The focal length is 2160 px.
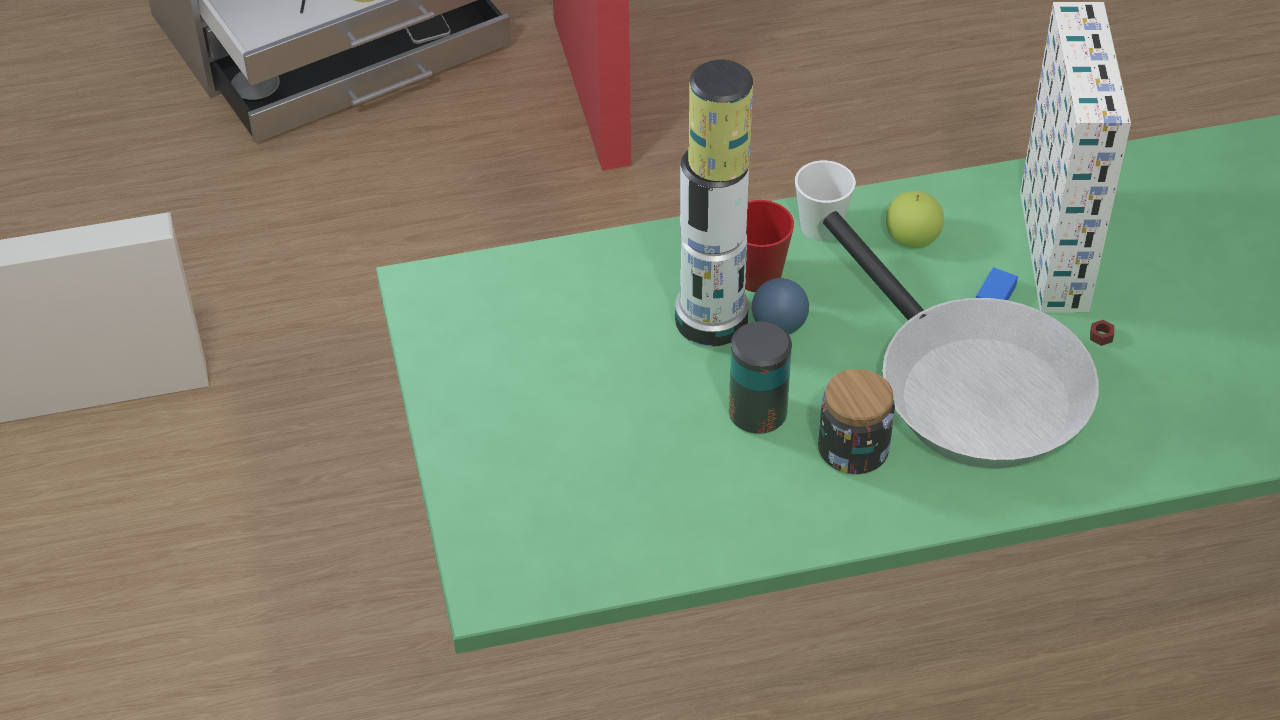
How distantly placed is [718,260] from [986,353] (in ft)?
1.12

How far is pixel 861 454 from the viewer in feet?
7.71

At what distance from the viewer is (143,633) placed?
3.22 m

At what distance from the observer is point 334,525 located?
335.4 cm

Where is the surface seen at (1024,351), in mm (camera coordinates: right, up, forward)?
(443, 10, 2494)

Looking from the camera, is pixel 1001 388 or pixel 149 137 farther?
pixel 149 137

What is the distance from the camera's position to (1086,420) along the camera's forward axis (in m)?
2.37

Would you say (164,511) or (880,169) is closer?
(164,511)

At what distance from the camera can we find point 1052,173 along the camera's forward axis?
2.46m

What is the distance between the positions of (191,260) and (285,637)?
0.82m

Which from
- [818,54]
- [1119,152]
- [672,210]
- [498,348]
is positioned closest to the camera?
[1119,152]

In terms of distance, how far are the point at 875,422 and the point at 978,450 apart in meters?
0.15

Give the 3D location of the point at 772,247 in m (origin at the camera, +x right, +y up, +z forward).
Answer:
(0.153, 0.130, 2.493)

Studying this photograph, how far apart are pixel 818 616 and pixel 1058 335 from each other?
896mm

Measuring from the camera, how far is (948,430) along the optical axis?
2417 mm

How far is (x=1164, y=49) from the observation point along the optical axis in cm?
408.5

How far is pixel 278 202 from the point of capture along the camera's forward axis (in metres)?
3.83
